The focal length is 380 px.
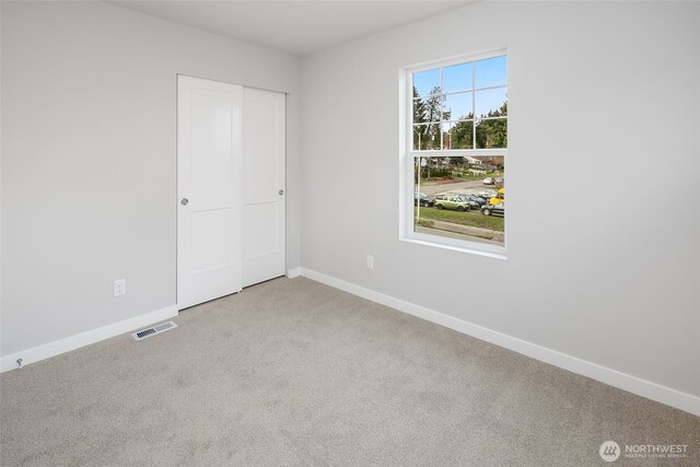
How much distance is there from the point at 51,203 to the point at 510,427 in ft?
10.4

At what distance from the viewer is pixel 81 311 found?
109 inches

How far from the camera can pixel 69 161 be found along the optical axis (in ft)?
8.66

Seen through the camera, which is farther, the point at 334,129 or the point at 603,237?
the point at 334,129

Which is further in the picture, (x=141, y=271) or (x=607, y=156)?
(x=141, y=271)

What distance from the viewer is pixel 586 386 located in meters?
2.30

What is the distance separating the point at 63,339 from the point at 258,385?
1541 mm

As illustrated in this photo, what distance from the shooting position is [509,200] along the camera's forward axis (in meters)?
2.70

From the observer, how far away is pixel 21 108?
241 cm

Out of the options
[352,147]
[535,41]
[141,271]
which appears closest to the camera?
[535,41]

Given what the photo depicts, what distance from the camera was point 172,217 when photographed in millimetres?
3254

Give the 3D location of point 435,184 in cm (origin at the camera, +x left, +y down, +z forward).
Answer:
(-75, -43, 329)

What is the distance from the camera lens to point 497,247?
9.50 ft

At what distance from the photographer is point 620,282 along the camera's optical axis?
2.25 metres

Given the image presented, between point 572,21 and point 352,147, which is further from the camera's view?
point 352,147

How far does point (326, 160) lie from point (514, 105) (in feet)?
6.55

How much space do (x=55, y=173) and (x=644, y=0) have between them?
3752mm

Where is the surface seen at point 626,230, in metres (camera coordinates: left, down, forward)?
(-1.61, -0.02, 2.20)

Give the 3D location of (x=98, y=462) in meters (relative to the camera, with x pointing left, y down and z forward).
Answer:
(1.12, 1.02, 1.69)

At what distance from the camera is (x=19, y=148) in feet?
7.93

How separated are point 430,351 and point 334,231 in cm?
177

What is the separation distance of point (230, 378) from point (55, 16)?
2.64 meters

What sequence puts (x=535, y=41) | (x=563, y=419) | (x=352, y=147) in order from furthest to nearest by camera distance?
(x=352, y=147)
(x=535, y=41)
(x=563, y=419)
